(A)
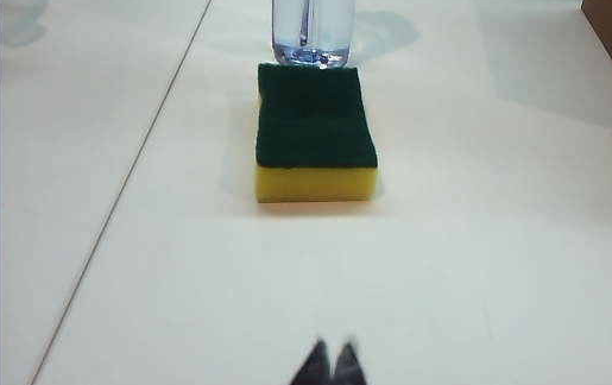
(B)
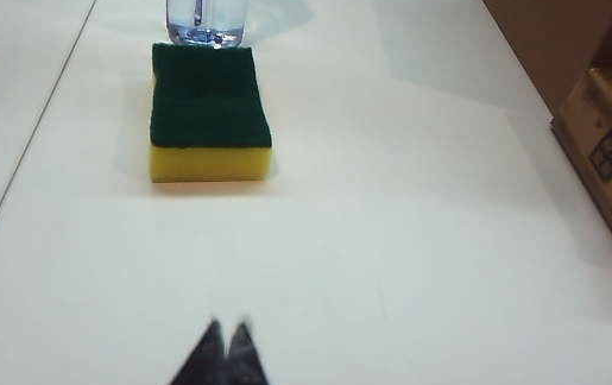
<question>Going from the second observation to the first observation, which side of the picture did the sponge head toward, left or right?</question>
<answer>right</answer>
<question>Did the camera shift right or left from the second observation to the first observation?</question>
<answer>left</answer>
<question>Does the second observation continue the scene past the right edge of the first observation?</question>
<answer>yes</answer>
